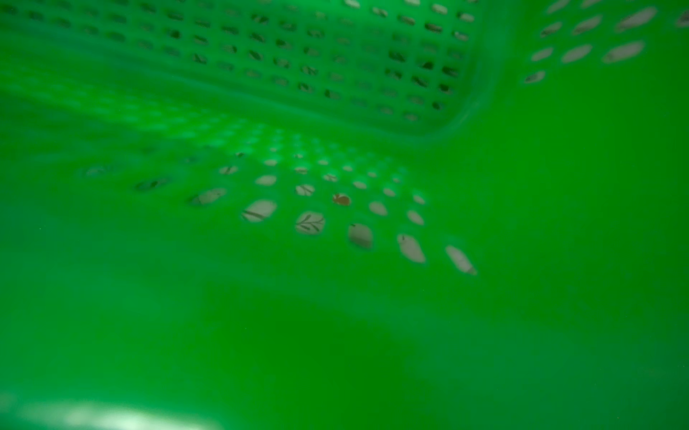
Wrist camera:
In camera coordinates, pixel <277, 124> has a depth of 4 in.
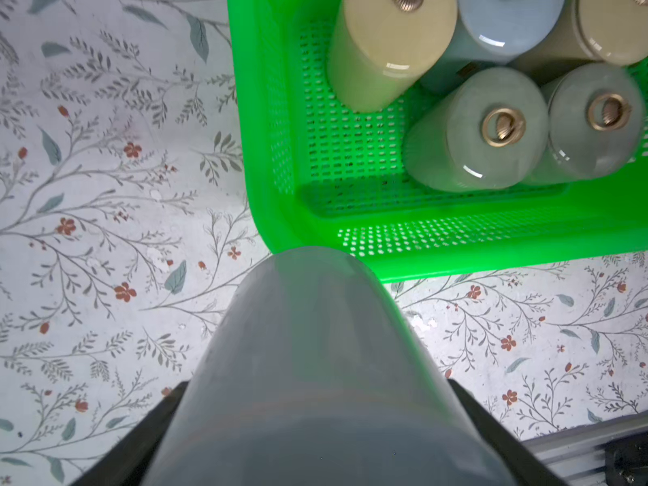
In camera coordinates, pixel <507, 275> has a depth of 12 in.
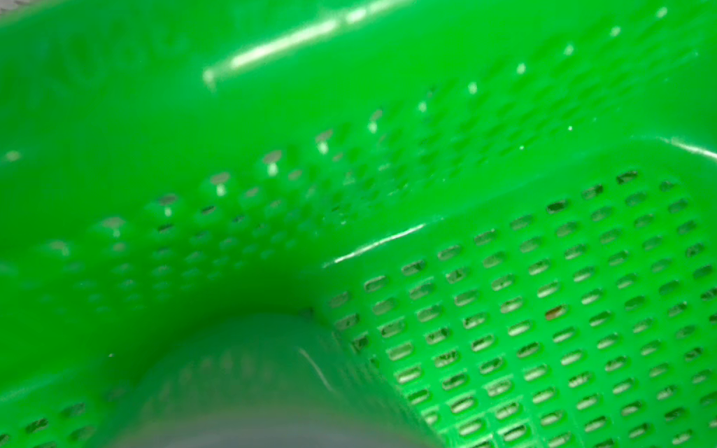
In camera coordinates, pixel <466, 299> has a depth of 6 in.
